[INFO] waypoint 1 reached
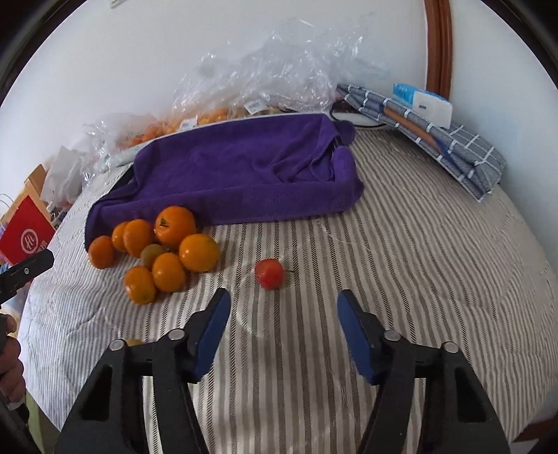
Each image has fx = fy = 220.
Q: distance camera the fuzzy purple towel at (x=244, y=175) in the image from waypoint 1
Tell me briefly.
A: Roughly 25.6 cm.
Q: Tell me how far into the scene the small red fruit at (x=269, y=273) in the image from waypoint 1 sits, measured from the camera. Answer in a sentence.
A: I'd estimate 15.3 cm.
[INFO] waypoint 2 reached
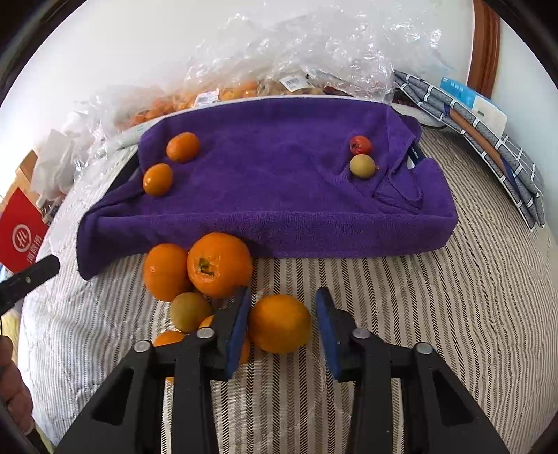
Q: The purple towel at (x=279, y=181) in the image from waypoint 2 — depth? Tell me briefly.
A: About 18.8 cm.
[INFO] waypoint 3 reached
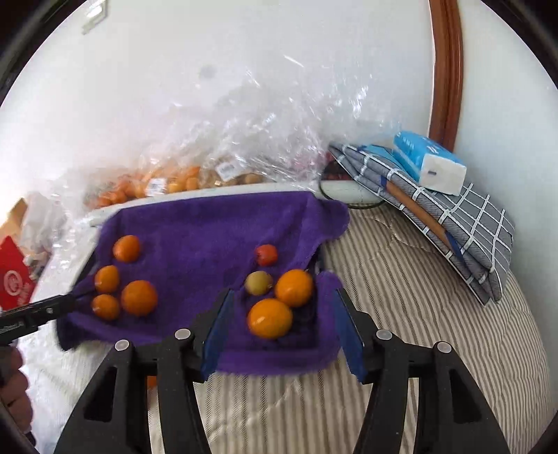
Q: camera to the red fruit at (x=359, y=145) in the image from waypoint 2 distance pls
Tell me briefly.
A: Approximately 19.2 cm.
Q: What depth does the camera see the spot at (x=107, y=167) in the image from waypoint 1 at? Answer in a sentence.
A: The depth is 35.8 cm.
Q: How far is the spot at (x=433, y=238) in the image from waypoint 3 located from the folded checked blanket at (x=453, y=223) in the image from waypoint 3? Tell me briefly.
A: Just about 3.5 cm.
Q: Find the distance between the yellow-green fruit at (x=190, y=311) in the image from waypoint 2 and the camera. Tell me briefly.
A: Roughly 11.6 cm from the viewpoint.
